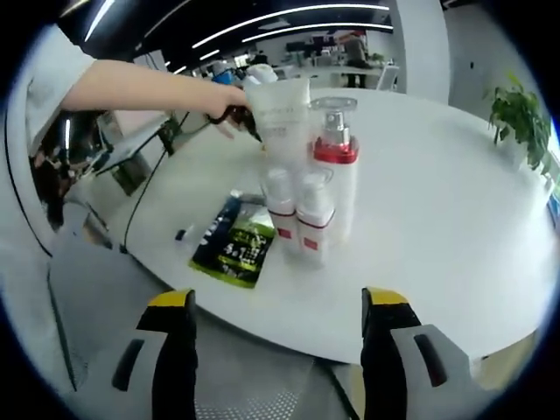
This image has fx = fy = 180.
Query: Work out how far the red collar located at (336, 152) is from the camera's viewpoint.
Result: The depth of the red collar located at (336, 152) is 5.6 inches.
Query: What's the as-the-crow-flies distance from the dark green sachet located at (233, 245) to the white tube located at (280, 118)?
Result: Measured in 3D, the distance from the dark green sachet located at (233, 245) to the white tube located at (280, 118) is 7.1 inches.
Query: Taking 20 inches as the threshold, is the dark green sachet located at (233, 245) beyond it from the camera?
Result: No
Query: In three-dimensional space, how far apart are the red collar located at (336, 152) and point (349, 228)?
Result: The distance separating the red collar located at (336, 152) and point (349, 228) is roughly 4.2 inches.
